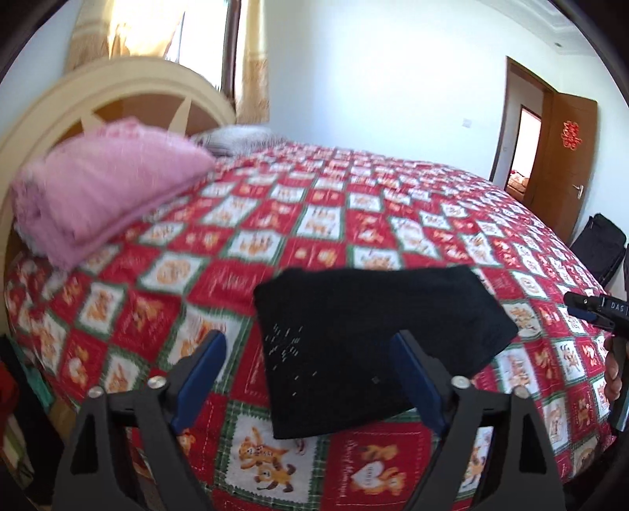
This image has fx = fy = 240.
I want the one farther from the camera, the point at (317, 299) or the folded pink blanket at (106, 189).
The folded pink blanket at (106, 189) is more distant.
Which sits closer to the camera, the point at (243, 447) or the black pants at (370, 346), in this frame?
The point at (243, 447) is closer.
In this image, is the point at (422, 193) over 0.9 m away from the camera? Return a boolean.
False
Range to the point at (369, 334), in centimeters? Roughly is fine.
The point at (369, 334) sits about 22 cm away.
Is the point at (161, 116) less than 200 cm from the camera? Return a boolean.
True
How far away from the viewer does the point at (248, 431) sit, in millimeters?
It's roughly 170 mm from the lens.
